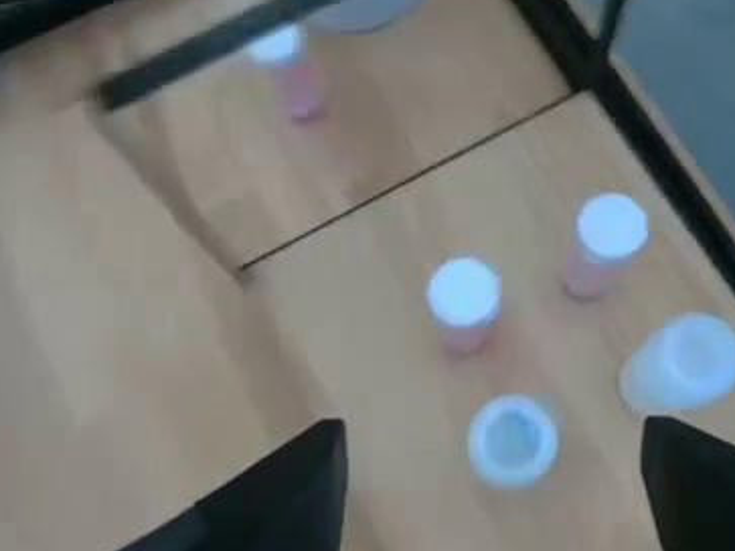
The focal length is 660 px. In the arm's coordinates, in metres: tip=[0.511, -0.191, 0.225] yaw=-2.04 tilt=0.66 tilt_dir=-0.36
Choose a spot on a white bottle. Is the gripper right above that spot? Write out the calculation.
White bottle: pixel (683, 373)
Where the gripper would land: (491, 494)
Offset right in the image ≈ 0.071 m
Offset up in the image ≈ 0.041 m
Image right, in the arm's axes = (cos(yaw), sin(yaw)) = (cos(-2.04), sin(-2.04)) = (-0.452, -0.892)
Image up, in the arm's axes = (-sin(yaw), cos(yaw)) = (0.892, -0.452)
Move = offset right × image right + offset up × image up = 0.071 × (-0.452, -0.892) + 0.041 × (0.892, -0.452) = (0.004, -0.082) m
Target = tip + move = (0.511, -0.191) + (0.004, -0.082) = (0.515, -0.273) m
Length of the move = √(0.004² + (-0.082)²) = 0.082 m
Lined up (within 0.02 m)? 0.082 ≥ 0.02, so no
